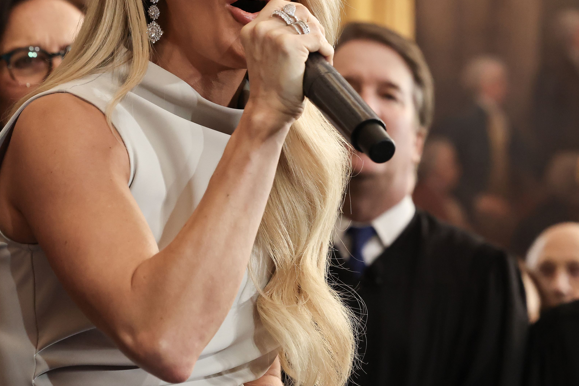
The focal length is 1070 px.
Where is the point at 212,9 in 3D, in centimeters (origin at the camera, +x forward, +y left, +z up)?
(172, 12, 29)

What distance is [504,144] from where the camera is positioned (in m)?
7.96

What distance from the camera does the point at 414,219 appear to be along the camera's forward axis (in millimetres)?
3677

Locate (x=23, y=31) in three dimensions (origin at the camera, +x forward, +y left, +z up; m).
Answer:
(2.85, 0.70, 0.43)

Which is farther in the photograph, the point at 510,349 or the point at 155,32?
the point at 510,349

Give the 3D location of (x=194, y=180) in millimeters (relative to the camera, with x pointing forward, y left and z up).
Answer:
(1720, 151, 21)

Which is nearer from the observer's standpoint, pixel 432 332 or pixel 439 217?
pixel 432 332

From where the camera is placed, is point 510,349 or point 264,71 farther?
point 510,349

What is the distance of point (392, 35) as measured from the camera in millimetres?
3704

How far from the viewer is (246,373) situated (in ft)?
5.95

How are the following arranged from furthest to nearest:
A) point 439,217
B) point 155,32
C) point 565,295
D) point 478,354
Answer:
point 439,217 > point 565,295 > point 478,354 > point 155,32

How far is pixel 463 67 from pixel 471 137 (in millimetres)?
533

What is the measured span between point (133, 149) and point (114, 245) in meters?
0.20

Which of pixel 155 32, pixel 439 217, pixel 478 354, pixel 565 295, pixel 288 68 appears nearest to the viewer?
pixel 288 68

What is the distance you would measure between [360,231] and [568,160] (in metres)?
4.80

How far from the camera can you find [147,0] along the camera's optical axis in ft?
6.06

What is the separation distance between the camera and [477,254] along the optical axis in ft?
11.6

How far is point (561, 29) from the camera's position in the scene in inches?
325

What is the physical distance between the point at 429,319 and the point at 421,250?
0.26 m

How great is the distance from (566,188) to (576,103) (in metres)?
0.71

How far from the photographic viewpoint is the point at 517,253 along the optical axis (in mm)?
7694

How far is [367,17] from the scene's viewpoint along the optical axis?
21.7 feet

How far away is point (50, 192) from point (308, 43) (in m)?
0.42
